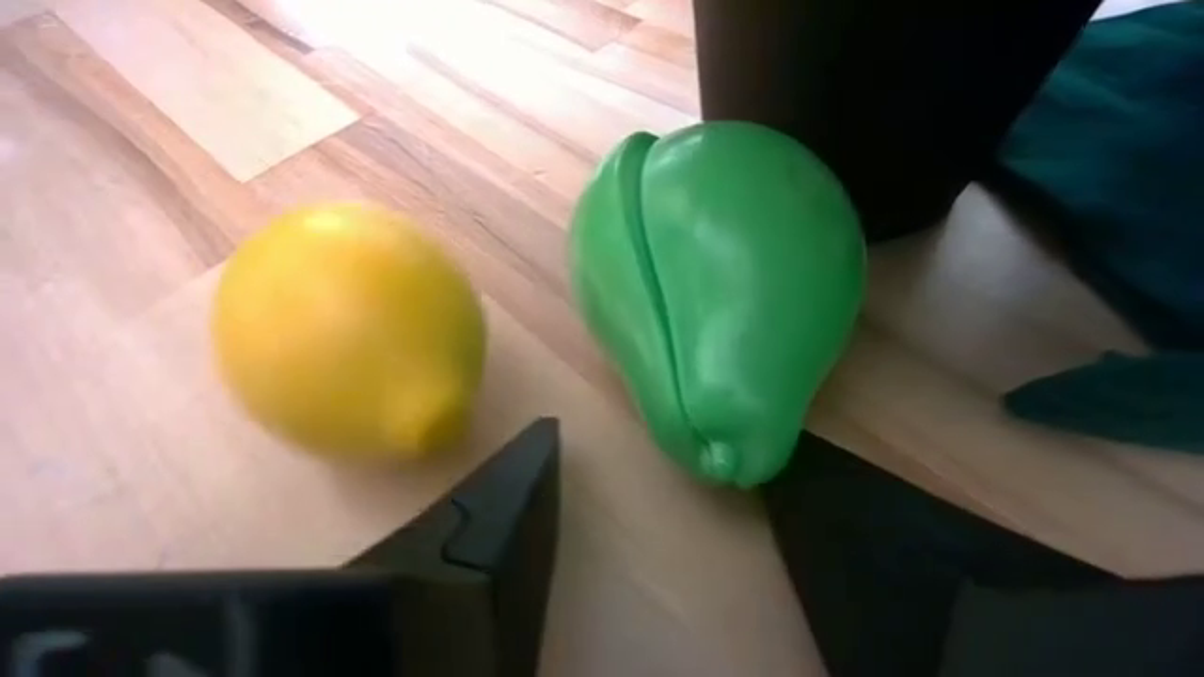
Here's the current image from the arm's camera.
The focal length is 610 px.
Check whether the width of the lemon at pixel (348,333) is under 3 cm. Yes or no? no
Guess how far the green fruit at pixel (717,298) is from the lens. The camera is separated from the green fruit at pixel (717,298) by 8.4 cm.
